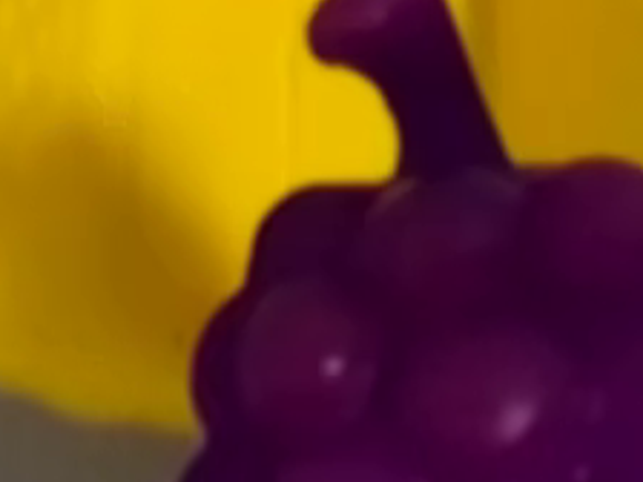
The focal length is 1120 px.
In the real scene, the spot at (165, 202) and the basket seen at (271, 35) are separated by 6 centimeters, point to point.
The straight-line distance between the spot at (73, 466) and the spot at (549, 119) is 18 centimeters.
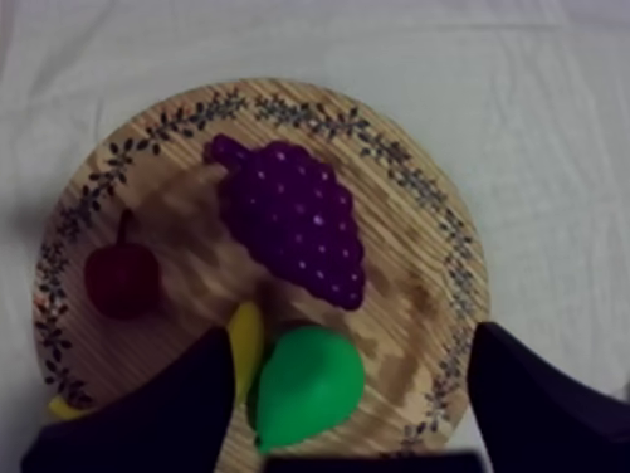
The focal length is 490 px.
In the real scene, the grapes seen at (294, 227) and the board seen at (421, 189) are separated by 11 centimeters, point to point.
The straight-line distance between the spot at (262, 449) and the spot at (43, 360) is 16 centimeters.
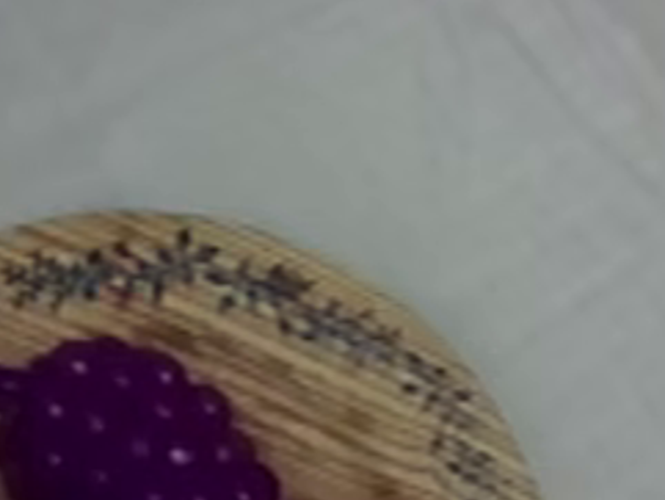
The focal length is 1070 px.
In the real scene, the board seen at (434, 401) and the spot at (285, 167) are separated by 11 centimeters, point to point.
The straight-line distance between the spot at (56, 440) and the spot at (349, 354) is 12 centimeters.
